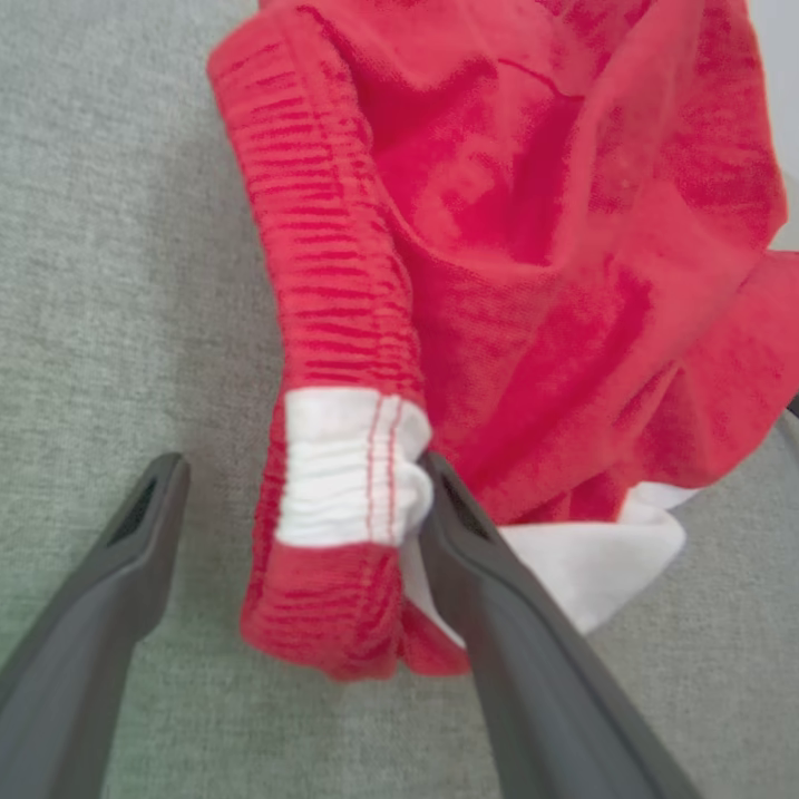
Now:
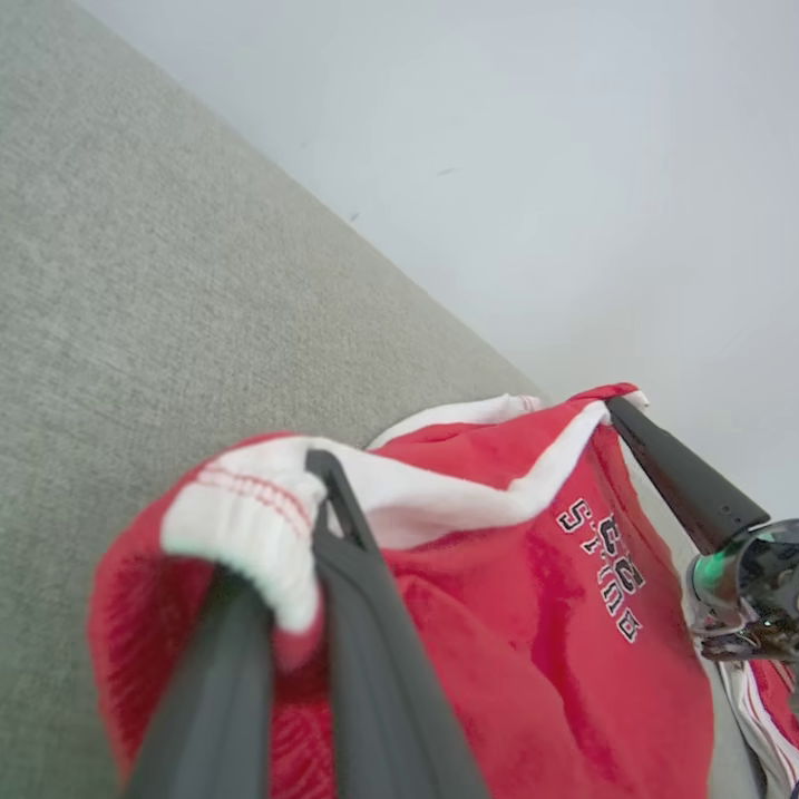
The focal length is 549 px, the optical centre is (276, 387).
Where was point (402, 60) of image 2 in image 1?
out of view
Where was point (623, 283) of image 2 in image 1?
out of view
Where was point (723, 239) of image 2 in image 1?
out of view
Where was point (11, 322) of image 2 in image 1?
out of view
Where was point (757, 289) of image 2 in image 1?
out of view
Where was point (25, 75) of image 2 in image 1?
out of view
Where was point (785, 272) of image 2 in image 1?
out of view
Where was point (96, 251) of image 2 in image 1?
out of view
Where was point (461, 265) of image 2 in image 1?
out of view
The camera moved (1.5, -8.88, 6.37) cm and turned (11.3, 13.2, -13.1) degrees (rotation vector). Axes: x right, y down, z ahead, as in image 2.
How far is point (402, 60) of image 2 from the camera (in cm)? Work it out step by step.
Same point in image 1: out of view, so can't triangulate
Depth by eye: about 44.9 cm
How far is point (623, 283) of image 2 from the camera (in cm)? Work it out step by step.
Same point in image 1: out of view, so can't triangulate
Depth by eye: about 61.3 cm
